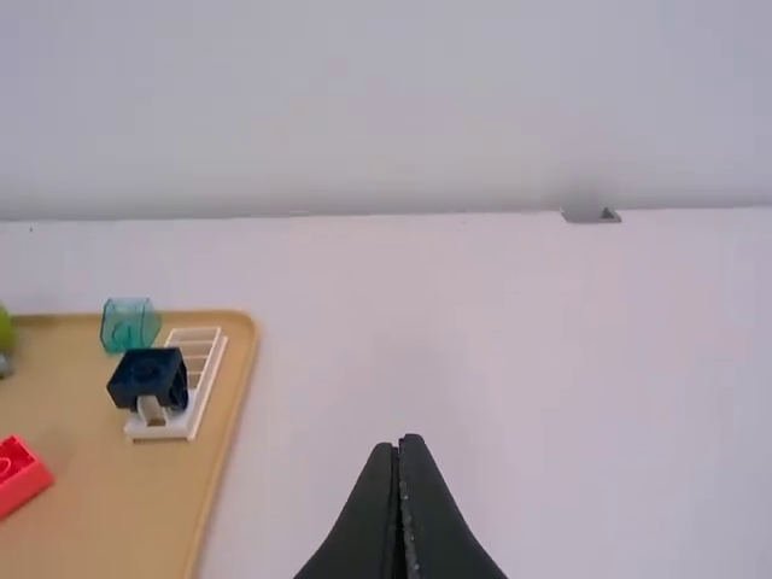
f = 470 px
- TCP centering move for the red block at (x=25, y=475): 206 mm left, 132 mm down.
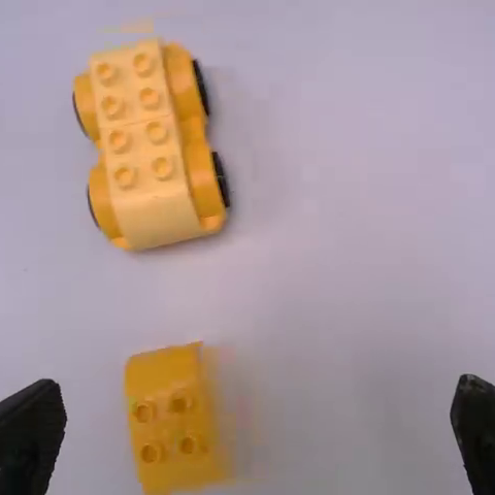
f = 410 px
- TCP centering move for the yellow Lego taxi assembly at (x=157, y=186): 40 mm left, 25 mm up.
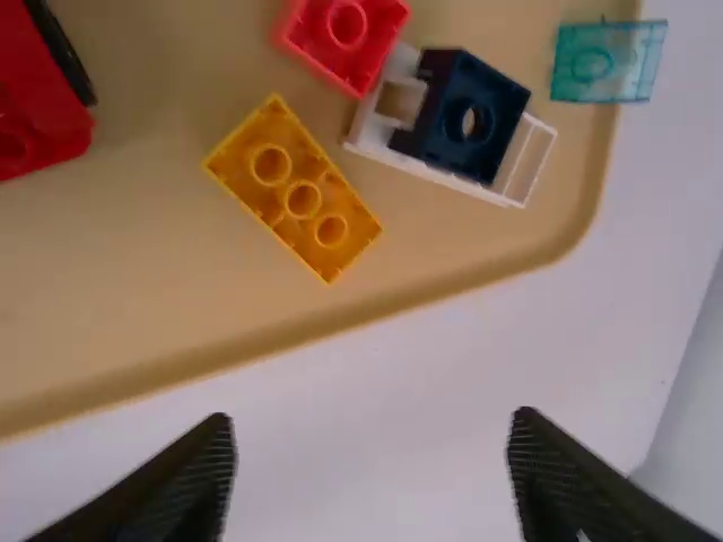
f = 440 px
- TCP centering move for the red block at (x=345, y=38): 9 mm left, 79 mm up.
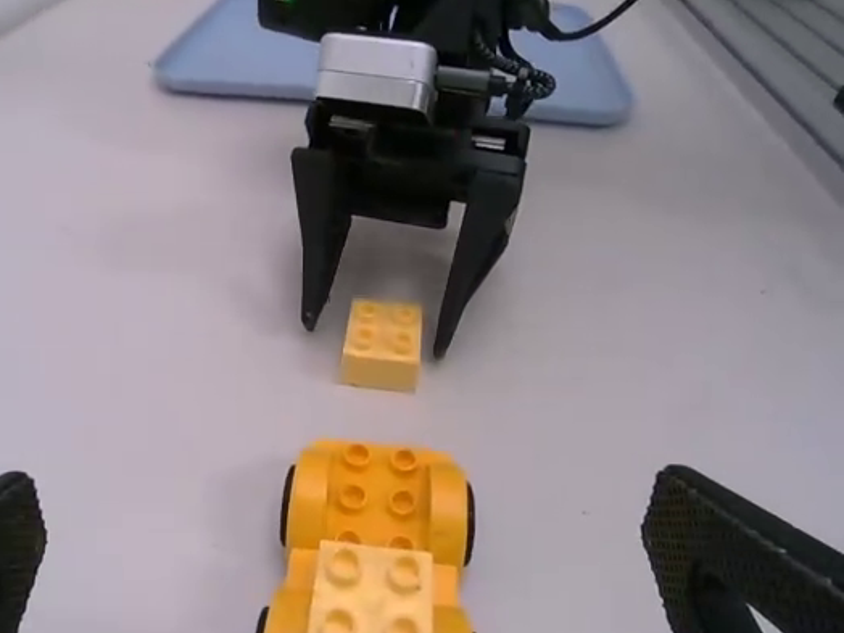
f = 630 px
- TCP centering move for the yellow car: 11 mm right, 85 mm down.
